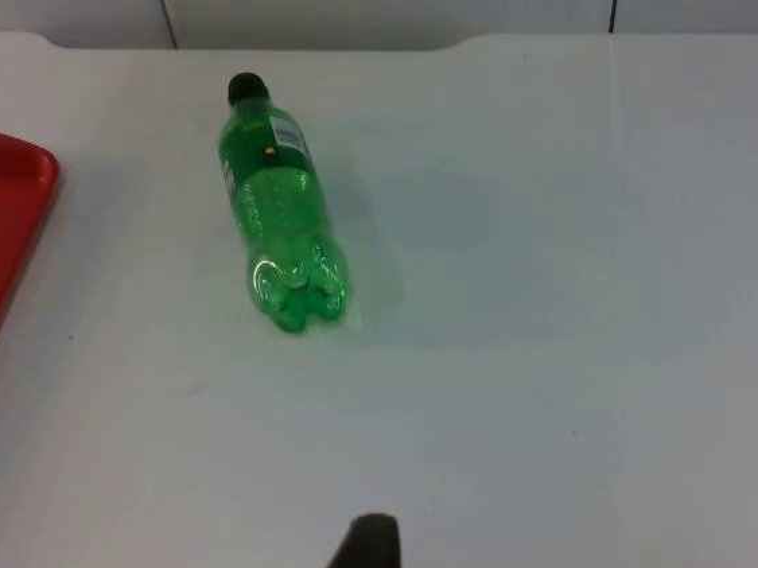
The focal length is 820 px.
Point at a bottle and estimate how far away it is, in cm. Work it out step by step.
Location: (279, 245)
Opposite edges: (234, 213), (320, 188)
Span in the image = sqrt((320 - 234)^2 + (213 - 188)^2) = 90 px
Physical span ≈ 5.7 cm
Distance = focal length * physical span / span in the image = 820 * 5.7 / 90 = 51.9 cm
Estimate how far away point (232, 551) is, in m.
0.424
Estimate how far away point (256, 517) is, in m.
0.436
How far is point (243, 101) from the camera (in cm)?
56.7
